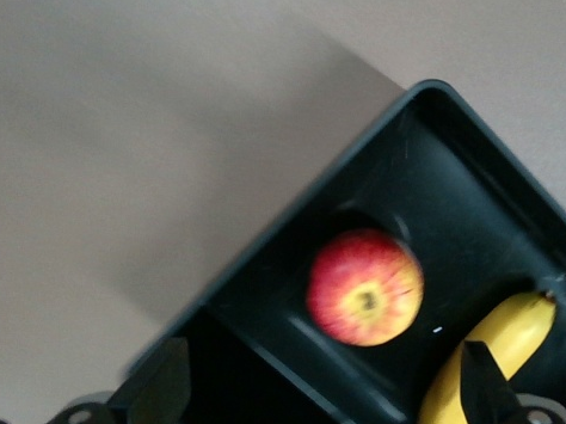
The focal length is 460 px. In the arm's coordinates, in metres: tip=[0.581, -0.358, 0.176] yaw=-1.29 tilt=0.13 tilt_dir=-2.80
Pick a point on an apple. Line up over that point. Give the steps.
Apple: at (367, 281)
Where the gripper would land: (335, 246)
Gap right in the image ≈ 0.019 m
Gap up in the image ≈ -0.017 m
Image right, in the arm's axes = (cos(yaw), sin(yaw)) = (cos(-1.29), sin(-1.29)) = (0.277, -0.961)
Image up, in the arm's axes = (-sin(yaw), cos(yaw)) = (0.961, 0.277)
Move = gap right × image right + gap up × image up = 0.019 × (0.277, -0.961) + (-0.017) × (0.961, 0.277) = (-0.011, -0.023) m
Target = tip + move = (0.581, -0.358) + (-0.011, -0.023) = (0.570, -0.381) m
Distance to move = √((-0.011)² + (-0.023)²) = 0.025 m
Already lined up (within 0.02 m)? 0.025 ≥ 0.02, so no
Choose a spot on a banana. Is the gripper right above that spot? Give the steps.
Banana: at (518, 324)
Where the gripper would land: (335, 246)
Gap right in the image ≈ 0.126 m
Gap up in the image ≈ -0.067 m
Image right, in the arm's axes = (cos(yaw), sin(yaw)) = (cos(-1.29), sin(-1.29)) = (0.277, -0.961)
Image up, in the arm's axes = (-sin(yaw), cos(yaw)) = (0.961, 0.277)
Move = gap right × image right + gap up × image up = 0.126 × (0.277, -0.961) + (-0.067) × (0.961, 0.277) = (-0.029, -0.140) m
Target = tip + move = (0.581, -0.358) + (-0.029, -0.140) = (0.552, -0.498) m
Distance to move = √((-0.029)² + (-0.140)²) = 0.143 m
Lined up (within 0.02 m)? 0.143 ≥ 0.02, so no
